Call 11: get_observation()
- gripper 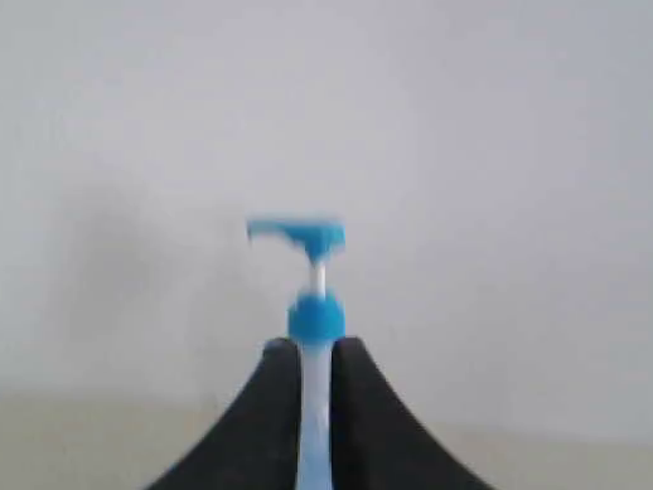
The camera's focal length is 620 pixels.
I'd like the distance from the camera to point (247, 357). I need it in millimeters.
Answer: 671mm
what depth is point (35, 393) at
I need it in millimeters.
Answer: 700mm
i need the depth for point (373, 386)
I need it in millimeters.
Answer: 98mm
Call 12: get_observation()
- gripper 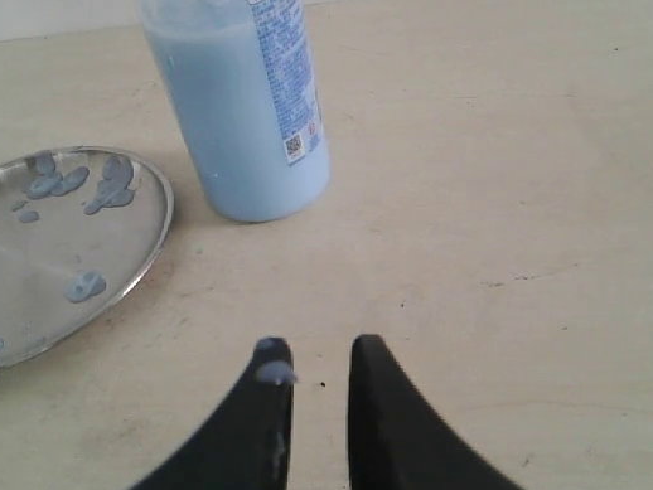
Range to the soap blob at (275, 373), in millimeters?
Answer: 100mm
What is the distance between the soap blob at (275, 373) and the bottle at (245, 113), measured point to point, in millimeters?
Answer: 254mm
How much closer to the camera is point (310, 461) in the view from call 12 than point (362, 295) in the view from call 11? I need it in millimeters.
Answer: 380mm
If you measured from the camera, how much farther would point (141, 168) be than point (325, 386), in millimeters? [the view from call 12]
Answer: 135mm
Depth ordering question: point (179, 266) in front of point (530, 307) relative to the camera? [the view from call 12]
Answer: Nope
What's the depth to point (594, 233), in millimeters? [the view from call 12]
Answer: 338mm
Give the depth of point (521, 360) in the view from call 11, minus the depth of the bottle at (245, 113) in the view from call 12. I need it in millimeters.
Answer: 322mm
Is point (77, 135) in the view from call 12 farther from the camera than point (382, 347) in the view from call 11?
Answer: Nope
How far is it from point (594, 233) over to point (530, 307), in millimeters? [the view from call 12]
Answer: 65mm
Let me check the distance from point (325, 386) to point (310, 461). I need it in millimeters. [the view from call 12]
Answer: 37mm
